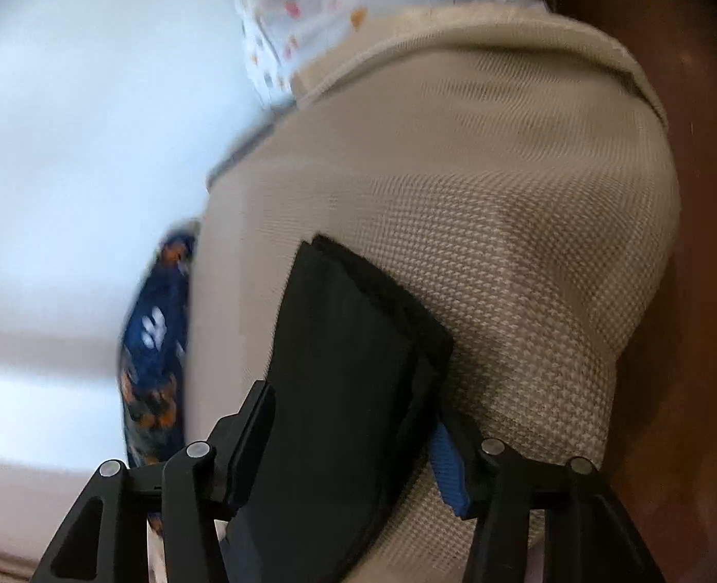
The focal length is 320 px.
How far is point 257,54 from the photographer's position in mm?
483

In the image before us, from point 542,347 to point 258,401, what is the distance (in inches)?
3.63

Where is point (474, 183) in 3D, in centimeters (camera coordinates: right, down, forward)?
(4.6, -4.2, 11.4)

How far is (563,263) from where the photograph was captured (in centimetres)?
9.3

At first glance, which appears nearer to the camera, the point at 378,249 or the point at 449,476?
the point at 449,476

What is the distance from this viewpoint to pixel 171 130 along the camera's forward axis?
1.707 ft

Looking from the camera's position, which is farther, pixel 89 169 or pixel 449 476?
pixel 89 169

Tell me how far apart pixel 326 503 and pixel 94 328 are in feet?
2.385

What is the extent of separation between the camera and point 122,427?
639mm

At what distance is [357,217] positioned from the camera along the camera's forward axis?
0.167m

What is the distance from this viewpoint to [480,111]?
0.572 feet

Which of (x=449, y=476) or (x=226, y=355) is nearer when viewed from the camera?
(x=449, y=476)

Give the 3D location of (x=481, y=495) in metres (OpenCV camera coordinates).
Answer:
(0.030, 0.049, 0.061)

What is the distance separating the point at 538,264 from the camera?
0.305ft

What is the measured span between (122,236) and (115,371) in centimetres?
34.1

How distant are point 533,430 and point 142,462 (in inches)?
33.34

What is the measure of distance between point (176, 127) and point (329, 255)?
61.0 cm

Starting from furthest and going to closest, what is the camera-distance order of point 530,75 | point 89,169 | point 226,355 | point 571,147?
point 89,169, point 226,355, point 530,75, point 571,147

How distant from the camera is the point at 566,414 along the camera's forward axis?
0.077m

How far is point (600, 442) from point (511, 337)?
4.7cm

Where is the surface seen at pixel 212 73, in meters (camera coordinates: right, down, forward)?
(-0.306, -0.478, 0.513)

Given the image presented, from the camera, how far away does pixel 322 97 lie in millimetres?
315

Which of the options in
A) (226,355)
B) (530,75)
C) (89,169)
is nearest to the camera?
(530,75)
